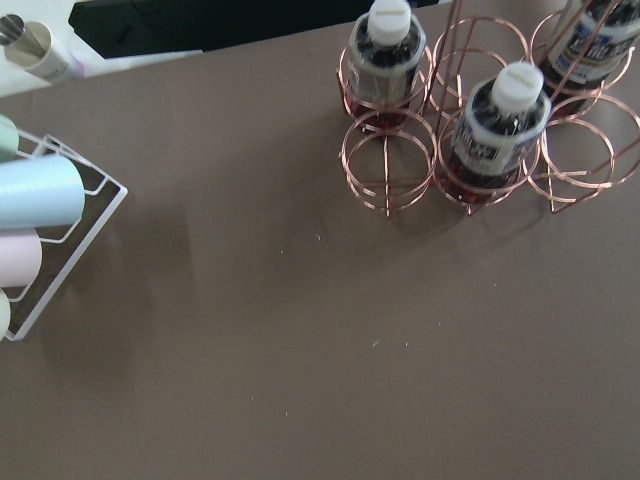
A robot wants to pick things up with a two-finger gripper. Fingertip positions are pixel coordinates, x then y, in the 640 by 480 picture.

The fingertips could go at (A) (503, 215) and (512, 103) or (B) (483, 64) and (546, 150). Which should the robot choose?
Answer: B

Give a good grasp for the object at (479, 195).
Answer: [[482, 61], [546, 154]]

